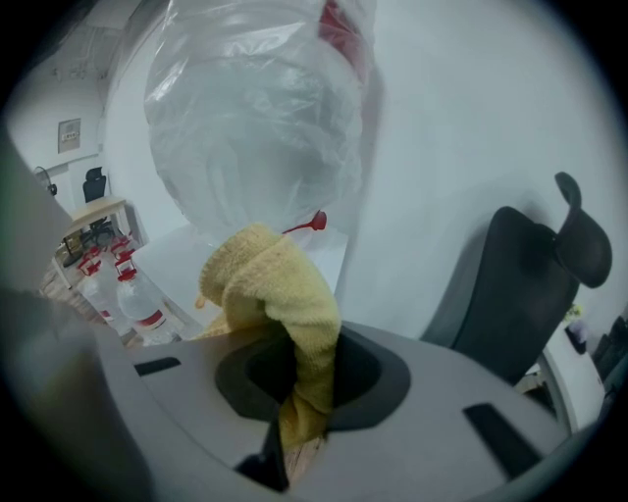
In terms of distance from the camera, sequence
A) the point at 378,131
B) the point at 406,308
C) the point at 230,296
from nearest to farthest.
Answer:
1. the point at 230,296
2. the point at 378,131
3. the point at 406,308

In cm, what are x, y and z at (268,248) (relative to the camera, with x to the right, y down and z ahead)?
(-2.6, 0.0, 7.9)

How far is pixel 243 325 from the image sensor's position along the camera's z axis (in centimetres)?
8.1

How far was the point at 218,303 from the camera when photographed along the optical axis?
81 millimetres

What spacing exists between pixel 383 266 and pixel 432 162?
24.7 centimetres

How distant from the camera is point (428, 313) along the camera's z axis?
0.36 m

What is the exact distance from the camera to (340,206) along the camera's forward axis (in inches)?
11.61

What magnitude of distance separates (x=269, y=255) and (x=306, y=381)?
0.295 feet

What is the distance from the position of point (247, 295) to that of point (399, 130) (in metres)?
0.34

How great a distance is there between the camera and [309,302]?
76 mm

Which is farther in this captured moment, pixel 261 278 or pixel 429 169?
pixel 429 169

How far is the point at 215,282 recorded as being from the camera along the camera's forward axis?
0.252 ft

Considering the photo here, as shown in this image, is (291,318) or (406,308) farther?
(406,308)

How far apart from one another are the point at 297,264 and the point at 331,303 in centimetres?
3.0

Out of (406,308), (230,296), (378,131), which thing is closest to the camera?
(230,296)

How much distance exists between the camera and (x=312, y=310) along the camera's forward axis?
7.6 cm

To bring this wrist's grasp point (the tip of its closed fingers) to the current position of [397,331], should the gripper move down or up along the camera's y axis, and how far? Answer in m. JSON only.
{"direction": "down", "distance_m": 0.214}

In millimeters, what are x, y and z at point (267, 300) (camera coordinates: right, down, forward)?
(-25, 27, 73)

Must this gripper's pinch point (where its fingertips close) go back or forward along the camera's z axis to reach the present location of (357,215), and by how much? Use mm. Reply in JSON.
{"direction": "forward", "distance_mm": 191}

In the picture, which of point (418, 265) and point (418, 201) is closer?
point (418, 201)

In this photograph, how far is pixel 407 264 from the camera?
1.052 ft

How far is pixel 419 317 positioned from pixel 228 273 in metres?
0.51

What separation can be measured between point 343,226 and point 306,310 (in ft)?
0.84

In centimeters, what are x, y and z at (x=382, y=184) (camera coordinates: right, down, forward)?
(13.1, -12.5, 26.7)

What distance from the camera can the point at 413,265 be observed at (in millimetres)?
319

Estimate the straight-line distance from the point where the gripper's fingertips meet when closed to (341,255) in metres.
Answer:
0.14

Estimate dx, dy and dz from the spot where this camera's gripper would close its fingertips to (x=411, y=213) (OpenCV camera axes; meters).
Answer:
(0.208, -0.126, 0.171)
